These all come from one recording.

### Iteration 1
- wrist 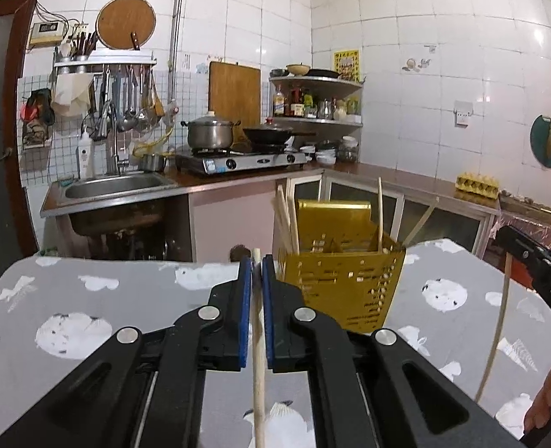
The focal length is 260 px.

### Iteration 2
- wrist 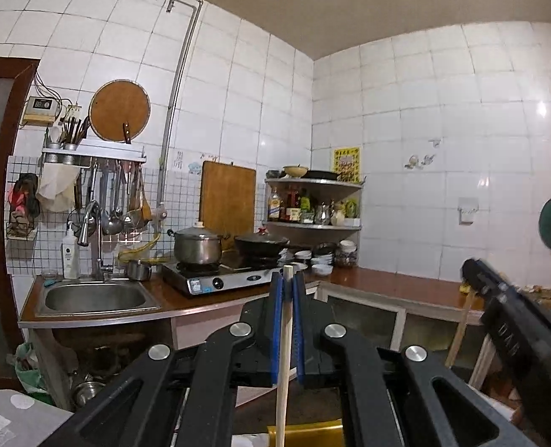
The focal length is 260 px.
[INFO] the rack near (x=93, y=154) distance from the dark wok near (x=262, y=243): 1.0 metres.
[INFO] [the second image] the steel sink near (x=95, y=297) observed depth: 0.9 metres.
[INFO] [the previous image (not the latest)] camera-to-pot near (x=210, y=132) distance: 1.2 metres.
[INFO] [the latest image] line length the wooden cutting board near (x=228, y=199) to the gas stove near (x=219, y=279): 0.7 metres.
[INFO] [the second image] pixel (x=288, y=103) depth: 2.1 metres.
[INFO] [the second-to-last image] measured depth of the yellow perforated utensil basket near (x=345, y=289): 0.3 metres.
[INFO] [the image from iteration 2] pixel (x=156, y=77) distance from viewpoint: 1.3 metres.
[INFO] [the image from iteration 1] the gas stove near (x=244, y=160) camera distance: 1.3 metres.
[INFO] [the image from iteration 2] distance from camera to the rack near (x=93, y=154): 1.0 metres.
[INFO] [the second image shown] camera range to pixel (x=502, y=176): 1.2 metres.
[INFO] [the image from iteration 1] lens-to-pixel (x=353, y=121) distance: 1.9 metres.
